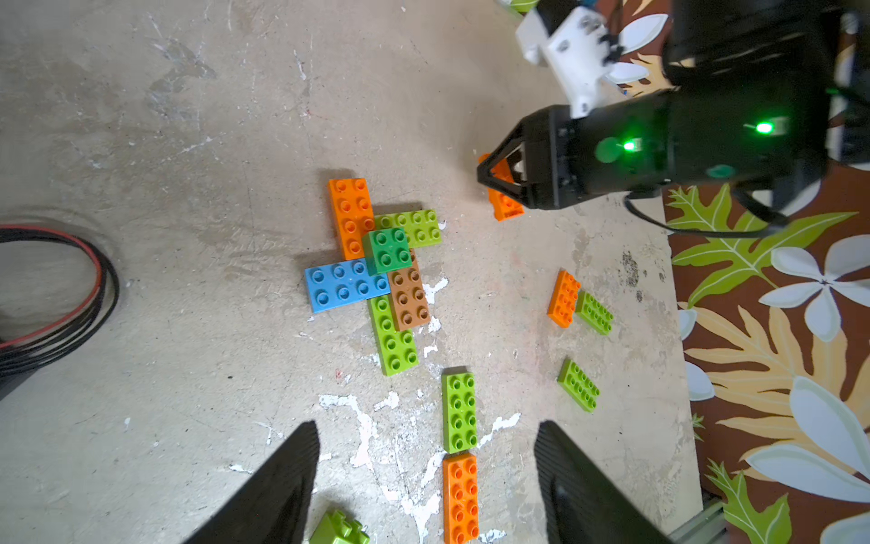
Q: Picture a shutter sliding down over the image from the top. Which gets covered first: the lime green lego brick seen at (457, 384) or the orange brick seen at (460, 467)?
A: The lime green lego brick.
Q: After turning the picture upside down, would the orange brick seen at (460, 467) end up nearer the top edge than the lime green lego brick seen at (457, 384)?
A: Yes.
